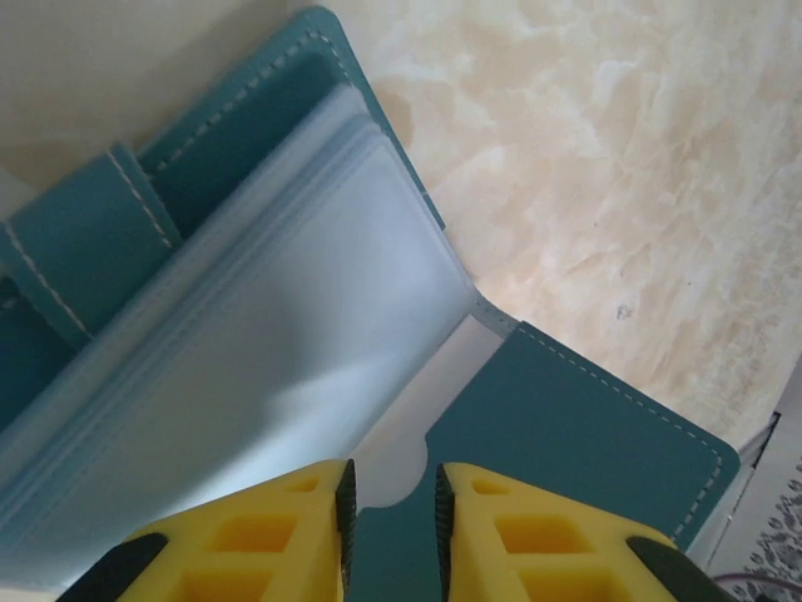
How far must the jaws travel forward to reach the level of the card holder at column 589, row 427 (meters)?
about 0.025m

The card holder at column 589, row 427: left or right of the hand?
right

